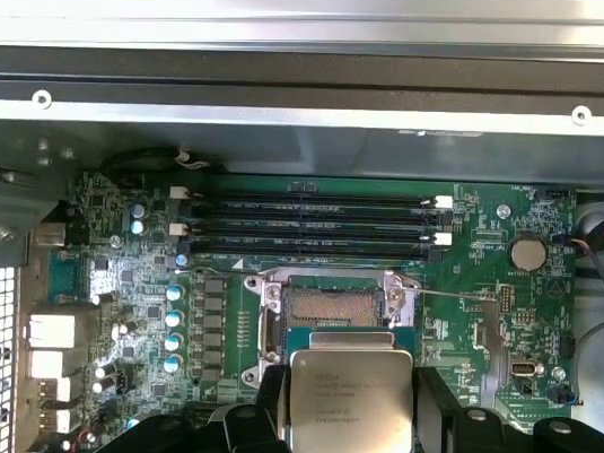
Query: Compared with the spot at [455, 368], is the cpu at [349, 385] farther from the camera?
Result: No.
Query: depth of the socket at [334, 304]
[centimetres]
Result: 25.5 cm or so.
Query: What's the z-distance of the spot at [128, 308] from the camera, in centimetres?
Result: 26.6 cm from the camera.
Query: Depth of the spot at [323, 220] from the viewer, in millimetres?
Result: Roughly 261 mm from the viewpoint.
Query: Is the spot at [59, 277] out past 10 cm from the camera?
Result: Yes.
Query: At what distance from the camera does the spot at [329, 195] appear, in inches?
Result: 10.3 in or so.
